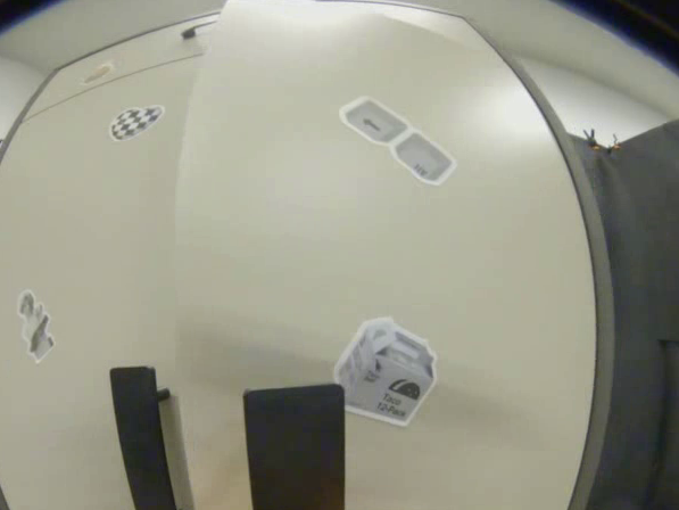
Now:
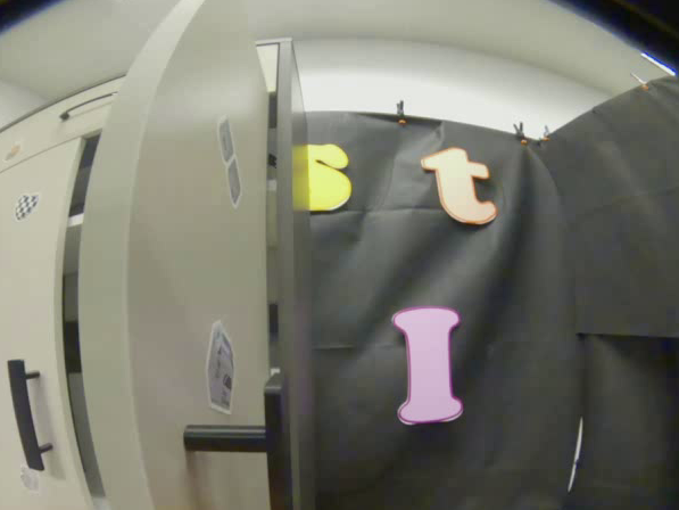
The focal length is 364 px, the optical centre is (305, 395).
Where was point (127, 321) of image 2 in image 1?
moved
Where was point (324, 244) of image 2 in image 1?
hidden
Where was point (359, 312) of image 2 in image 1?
hidden
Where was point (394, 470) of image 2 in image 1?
hidden
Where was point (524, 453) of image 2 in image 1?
[610, 460]
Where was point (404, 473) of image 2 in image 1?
hidden
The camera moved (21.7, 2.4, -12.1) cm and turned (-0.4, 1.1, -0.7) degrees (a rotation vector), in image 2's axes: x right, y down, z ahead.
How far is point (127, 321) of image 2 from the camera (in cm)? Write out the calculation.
Match in image 1: it moved, so can't triangulate
Depth: about 8.5 cm
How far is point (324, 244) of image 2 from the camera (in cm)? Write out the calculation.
Match in image 1: hidden, so can't triangulate
Depth: about 80.9 cm
